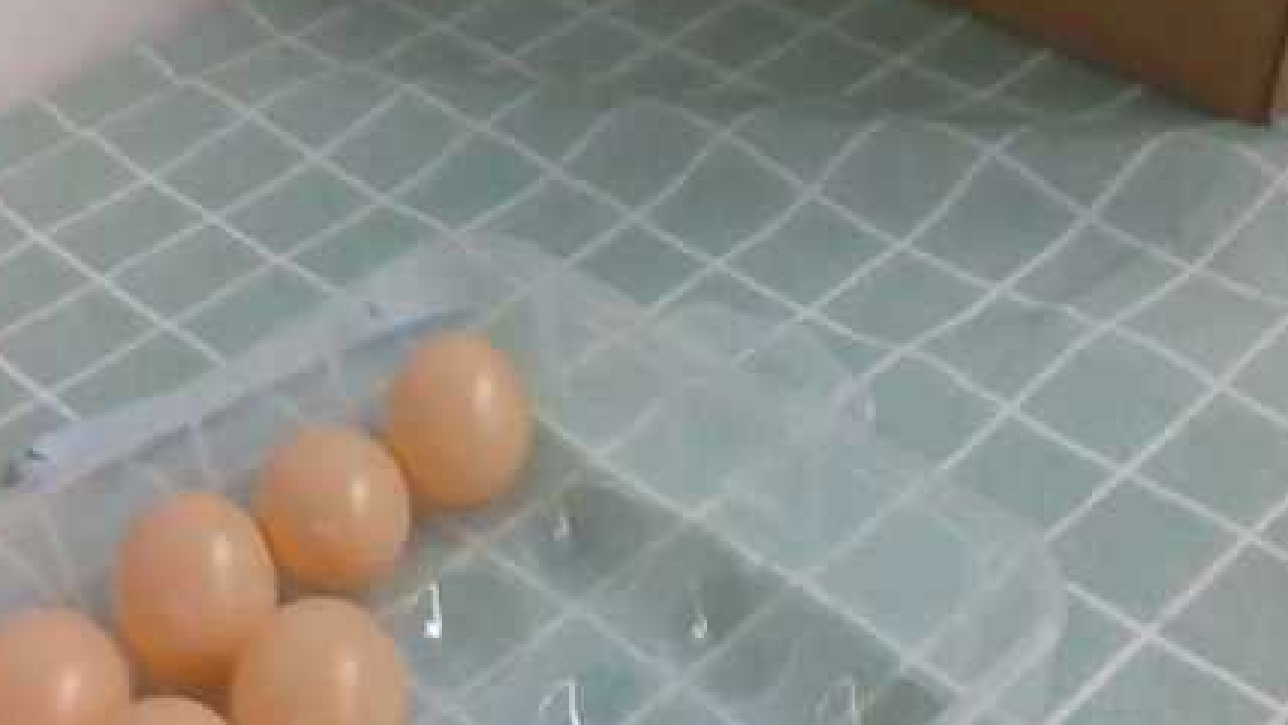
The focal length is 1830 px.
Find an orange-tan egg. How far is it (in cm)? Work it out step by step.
Location: (197, 585)
Edges: (138, 663), (240, 510)
Size in pixels = √((240 - 138)² + (663 - 510)²) = 184 px
Real size ≈ 4.6 cm
Distance from the camera = focal length · real size / size in pixels = 1830 · 4.6 / 184 = 45.8 cm
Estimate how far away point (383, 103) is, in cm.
70.3
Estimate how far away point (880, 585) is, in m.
0.48
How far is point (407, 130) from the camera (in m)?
0.69
